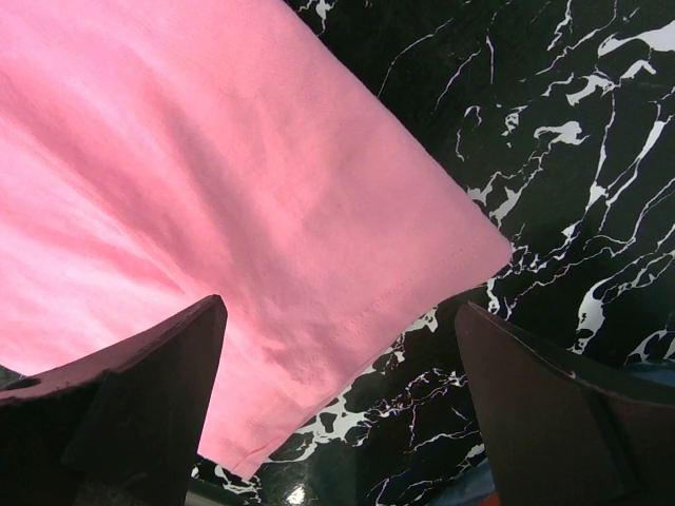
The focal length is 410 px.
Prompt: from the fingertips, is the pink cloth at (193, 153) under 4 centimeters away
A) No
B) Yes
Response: A

